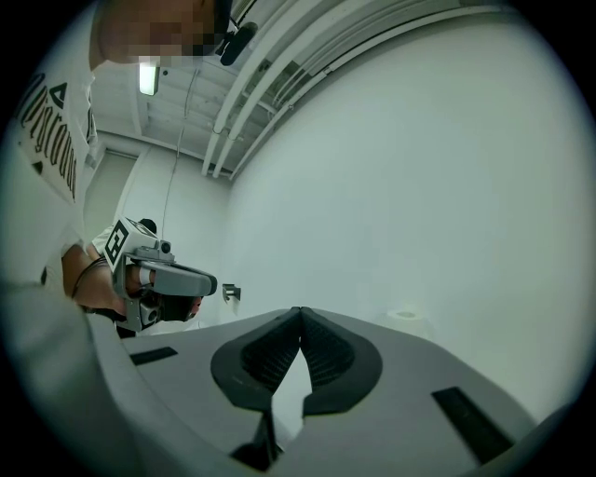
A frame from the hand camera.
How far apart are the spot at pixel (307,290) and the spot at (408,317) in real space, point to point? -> 12.8 in.
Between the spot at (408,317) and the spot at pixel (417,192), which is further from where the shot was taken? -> The spot at pixel (417,192).
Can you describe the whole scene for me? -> This is a fisheye view of a plain room with white walls and pipes running along the ceiling. On the left, a person in a white top with dark lettering has a hand at a grey and black device with a black-and-white square marker nearby. In the foreground are the dark, ribbed jaws of a gripper on a grey body.
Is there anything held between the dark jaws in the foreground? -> No object is clearly visible between the jaws, whose tips appear to be touching each other.
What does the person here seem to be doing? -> The person seems to be operating a hand-held gripper device, though the exact task isn't clear.
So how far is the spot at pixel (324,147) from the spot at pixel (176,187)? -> 83.0 in.
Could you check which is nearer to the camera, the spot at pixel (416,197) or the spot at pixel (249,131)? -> The spot at pixel (416,197).
